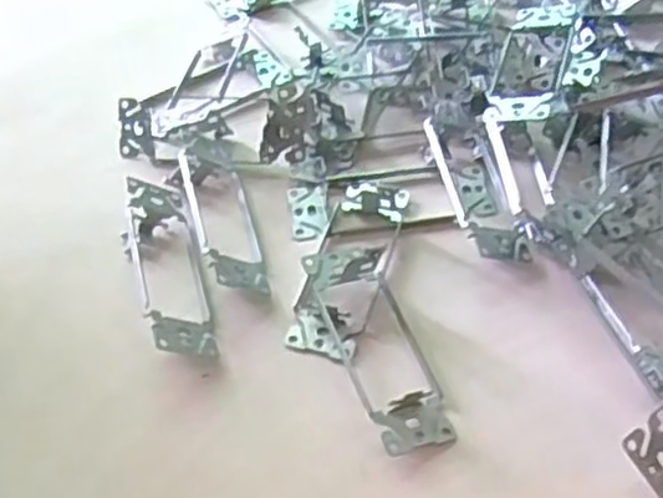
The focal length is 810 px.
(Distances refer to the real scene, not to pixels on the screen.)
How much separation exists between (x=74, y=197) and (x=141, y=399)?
13.4 cm

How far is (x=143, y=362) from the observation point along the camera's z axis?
373 millimetres

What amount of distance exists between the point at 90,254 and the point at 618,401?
0.862 feet

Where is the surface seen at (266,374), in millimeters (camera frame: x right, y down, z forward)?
(-29, 57, 369)

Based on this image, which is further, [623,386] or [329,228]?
[329,228]

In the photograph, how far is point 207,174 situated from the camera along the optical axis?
440mm

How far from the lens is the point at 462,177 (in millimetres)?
438

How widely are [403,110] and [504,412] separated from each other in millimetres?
196

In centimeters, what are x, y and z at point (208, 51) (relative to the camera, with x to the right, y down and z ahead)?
(-7.7, -12.3, 50.2)

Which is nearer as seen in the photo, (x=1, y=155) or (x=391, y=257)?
(x=391, y=257)

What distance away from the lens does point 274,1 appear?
0.53 m

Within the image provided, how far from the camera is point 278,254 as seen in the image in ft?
1.35

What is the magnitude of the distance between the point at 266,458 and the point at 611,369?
15.7 centimetres

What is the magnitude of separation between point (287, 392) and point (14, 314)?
5.63 inches

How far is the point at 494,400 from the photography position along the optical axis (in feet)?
1.18

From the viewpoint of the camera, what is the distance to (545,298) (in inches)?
15.32

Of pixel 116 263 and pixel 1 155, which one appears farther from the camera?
pixel 1 155

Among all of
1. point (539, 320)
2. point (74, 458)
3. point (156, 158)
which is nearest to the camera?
point (74, 458)

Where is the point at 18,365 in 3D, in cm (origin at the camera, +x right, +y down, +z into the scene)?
(-14.6, 5.4, 37.3)

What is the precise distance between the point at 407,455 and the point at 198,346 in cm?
10.5

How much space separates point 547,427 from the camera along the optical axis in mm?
350

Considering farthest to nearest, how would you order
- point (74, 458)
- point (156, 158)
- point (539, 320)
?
point (156, 158) → point (539, 320) → point (74, 458)

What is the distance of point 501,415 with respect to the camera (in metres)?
0.35
